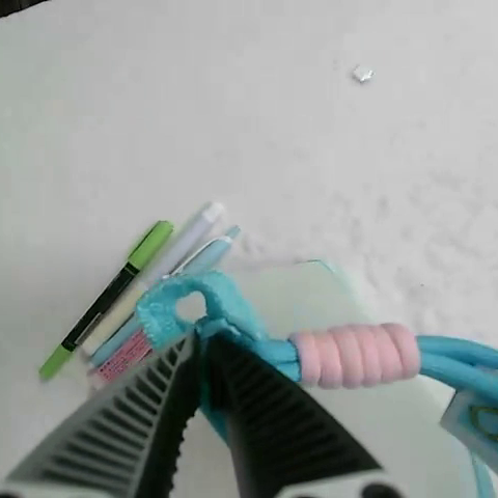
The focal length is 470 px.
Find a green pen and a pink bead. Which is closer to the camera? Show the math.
Green pen: pixel (107, 296), depth ~ 31.6 cm
Pink bead: pixel (357, 353), depth ~ 12.0 cm
Depths: 12.0 < 31.6
Answer: pink bead
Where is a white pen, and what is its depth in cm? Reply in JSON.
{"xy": [191, 238], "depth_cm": 31.9}
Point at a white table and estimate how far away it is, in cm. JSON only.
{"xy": [52, 125], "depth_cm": 35.2}
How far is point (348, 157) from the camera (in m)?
0.318
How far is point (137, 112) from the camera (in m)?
0.344
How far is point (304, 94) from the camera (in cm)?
32.9
